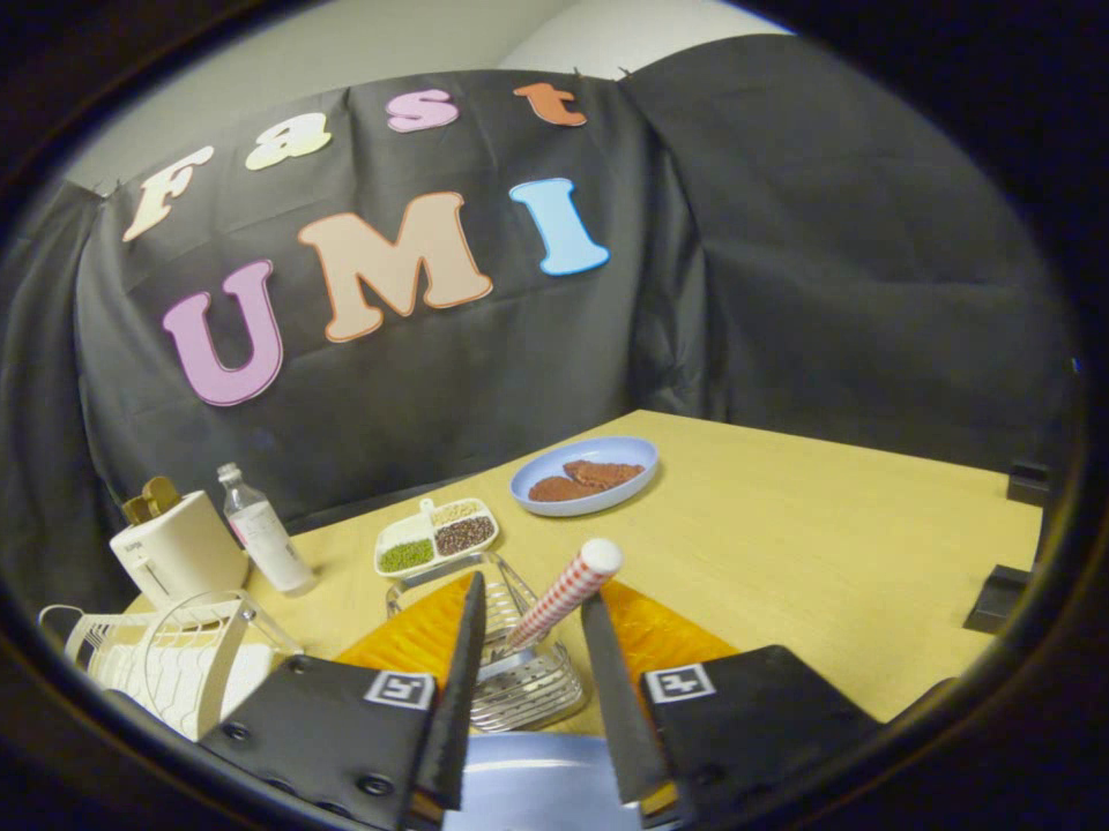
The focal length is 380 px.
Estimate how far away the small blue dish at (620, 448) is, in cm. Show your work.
Actual size ≈ 20.3 cm
Opposite edges: (513, 495), (657, 459)
Size in the image = √((657 − 513)² + (495 − 459)²) = 148 px
Depth = focal length × actual size / size in the image = 380 × 20.3 / 148 = 52.1 cm
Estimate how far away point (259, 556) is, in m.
0.338
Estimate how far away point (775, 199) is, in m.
0.595
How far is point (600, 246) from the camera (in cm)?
80.1
